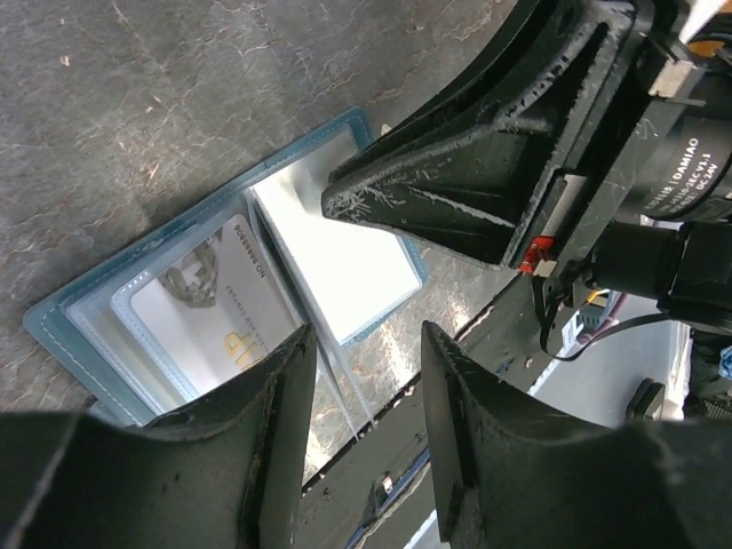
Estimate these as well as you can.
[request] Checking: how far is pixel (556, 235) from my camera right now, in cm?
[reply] Around 16.8 cm.
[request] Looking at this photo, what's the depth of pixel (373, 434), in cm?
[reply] Around 27.2 cm.
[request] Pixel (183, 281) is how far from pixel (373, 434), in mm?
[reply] Around 154 mm.
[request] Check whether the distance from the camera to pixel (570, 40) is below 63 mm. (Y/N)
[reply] N.
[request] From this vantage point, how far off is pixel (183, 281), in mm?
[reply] Around 175 mm.
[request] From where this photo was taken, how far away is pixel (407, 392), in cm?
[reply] Around 28.6 cm.
